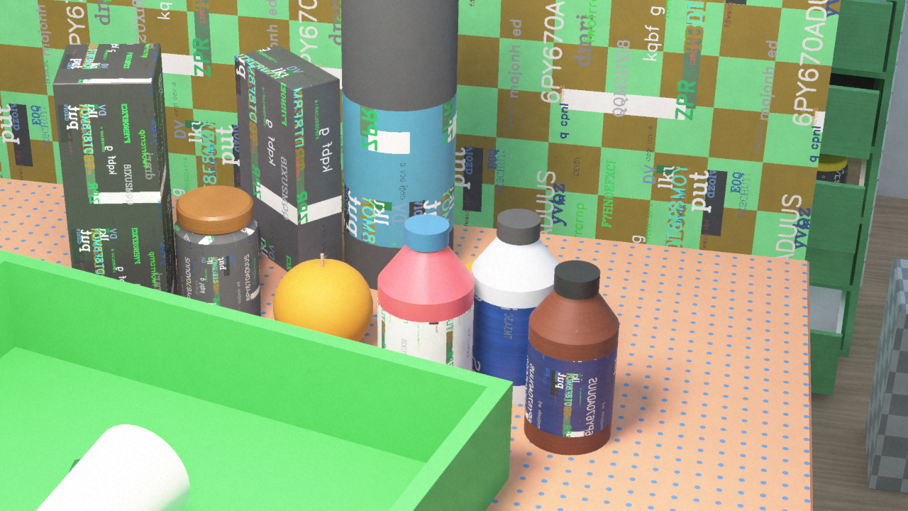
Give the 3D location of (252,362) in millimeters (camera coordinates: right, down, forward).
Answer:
(-136, 72, 1101)

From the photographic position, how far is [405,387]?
1.05 meters

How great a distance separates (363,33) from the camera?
3.892ft

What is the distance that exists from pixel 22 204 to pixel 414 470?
516mm

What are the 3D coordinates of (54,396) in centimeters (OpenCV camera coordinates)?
(-27.9, 9.9, 113.6)

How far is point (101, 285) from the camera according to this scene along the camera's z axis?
1.13 meters

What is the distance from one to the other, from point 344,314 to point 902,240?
2.34 meters

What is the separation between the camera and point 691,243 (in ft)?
5.17

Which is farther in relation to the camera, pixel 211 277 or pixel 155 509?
pixel 211 277

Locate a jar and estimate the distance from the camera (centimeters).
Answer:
(218, 248), 117.2 centimeters

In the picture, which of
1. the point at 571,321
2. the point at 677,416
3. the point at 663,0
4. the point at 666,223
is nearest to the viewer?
the point at 571,321

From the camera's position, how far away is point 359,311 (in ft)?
3.83

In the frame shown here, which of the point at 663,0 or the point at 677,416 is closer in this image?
the point at 677,416

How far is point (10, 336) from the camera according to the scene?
3.884 feet

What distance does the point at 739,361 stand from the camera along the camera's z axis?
120.0cm

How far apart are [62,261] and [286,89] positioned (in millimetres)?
248

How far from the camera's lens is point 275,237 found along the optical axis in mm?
1304

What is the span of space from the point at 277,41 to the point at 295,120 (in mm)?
349
